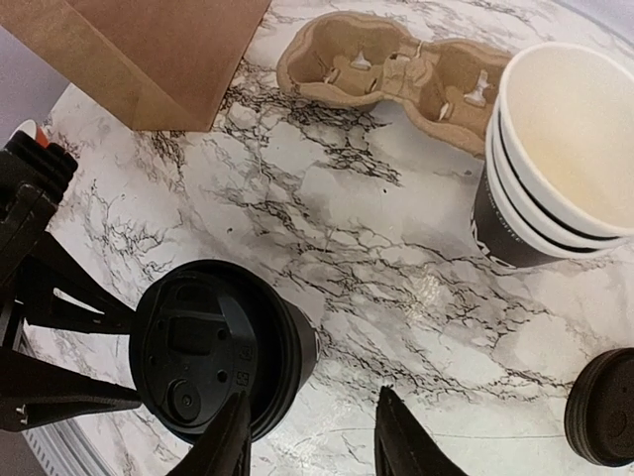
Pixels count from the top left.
how far away is the surface at (419, 29) from the camera in this shot
Report lengths in centimetres.
=> 29.3 centimeters
Compute the depth of the surface at (412, 166) in camera coordinates. Report lengths in centimetres.
=> 25.8 centimeters
What's the depth of the surface at (478, 320) in this frame? Report lengths in centimetres.
=> 21.6 centimeters
